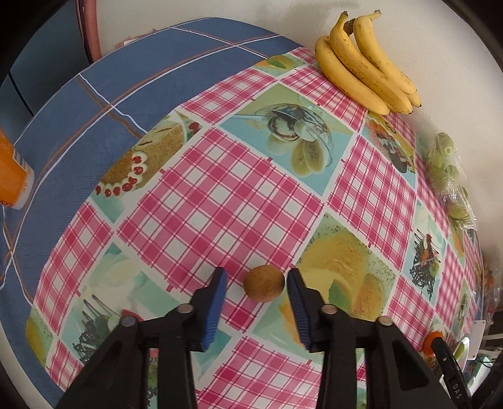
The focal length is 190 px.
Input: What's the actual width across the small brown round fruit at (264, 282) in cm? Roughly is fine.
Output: 3
